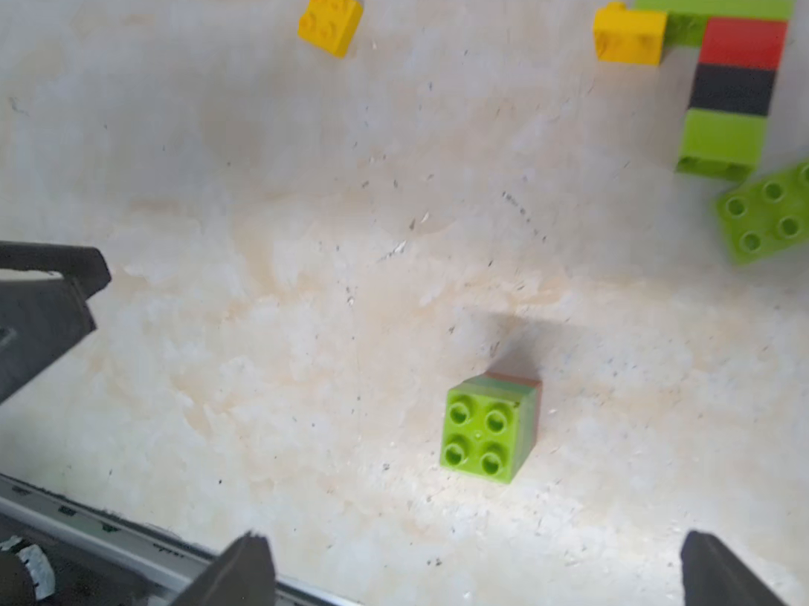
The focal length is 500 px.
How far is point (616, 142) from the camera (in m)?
0.255
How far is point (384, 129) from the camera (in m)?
0.295
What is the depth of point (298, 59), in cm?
31.6
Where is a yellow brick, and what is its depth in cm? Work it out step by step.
Pixel: (332, 15)
Edge pixels: (306, 10), (355, 31)
Apparent span = sqrt((355 - 306)^2 + (31 - 10)^2) = 53 px
True span: about 3.3 cm
Depth = focal length * true span / apparent span = 500 * 3.3 / 53 = 31.1 cm
